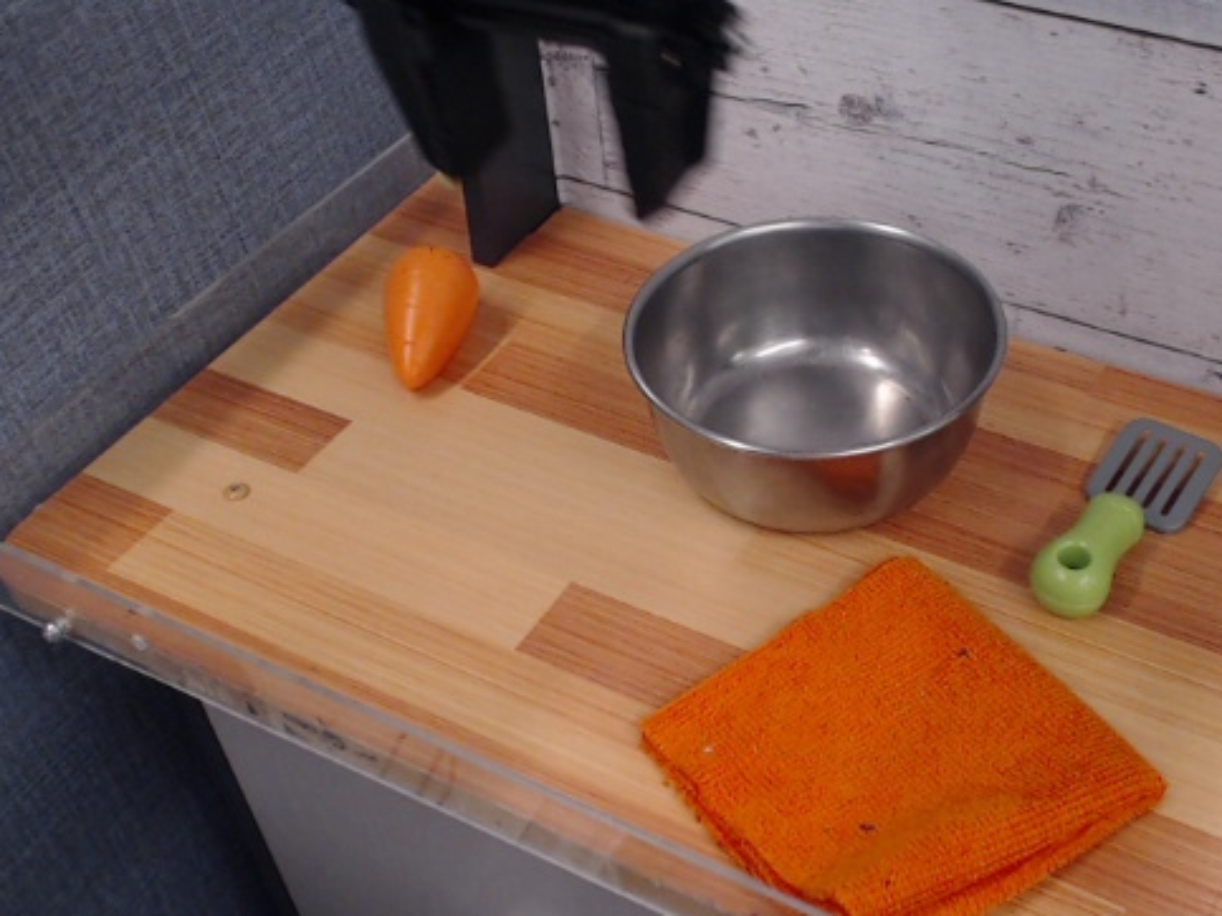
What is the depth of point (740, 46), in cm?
33.1
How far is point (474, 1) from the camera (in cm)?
34.4
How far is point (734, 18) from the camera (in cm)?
32.5
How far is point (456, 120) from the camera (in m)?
0.37
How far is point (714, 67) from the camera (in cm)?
32.7
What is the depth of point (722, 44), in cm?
32.3
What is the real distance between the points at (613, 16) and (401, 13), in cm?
5.2
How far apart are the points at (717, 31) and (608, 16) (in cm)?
2.7
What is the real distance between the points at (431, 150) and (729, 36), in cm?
8.9
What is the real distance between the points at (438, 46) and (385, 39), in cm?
1.3
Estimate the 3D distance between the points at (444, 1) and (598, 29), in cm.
4.1
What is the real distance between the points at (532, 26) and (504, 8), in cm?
0.7
